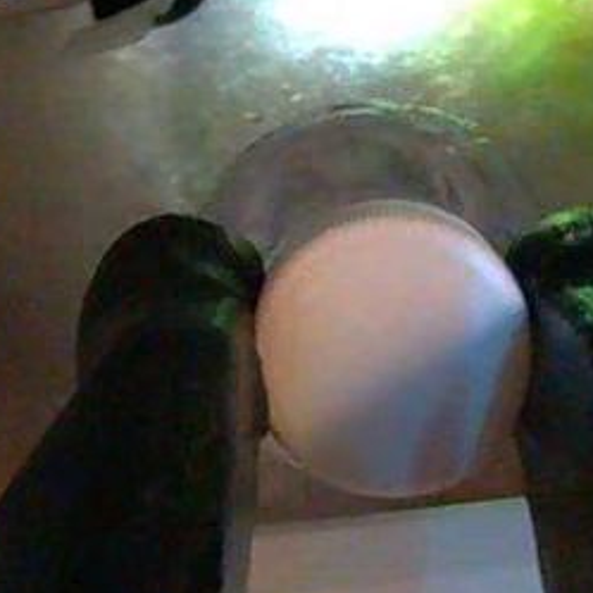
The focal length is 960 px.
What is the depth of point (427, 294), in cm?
8.8
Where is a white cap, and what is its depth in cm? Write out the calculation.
Location: (394, 317)
Endpoints: (392, 203), (392, 496)
Span in the image = 496 − 203 = 293 px
True span ≈ 2.8 cm
Distance = focal length × true span ÷ span in the image = 960 × 2.8 ÷ 293 = 9.2 cm
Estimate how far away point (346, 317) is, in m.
0.09
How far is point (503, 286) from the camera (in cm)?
8.8
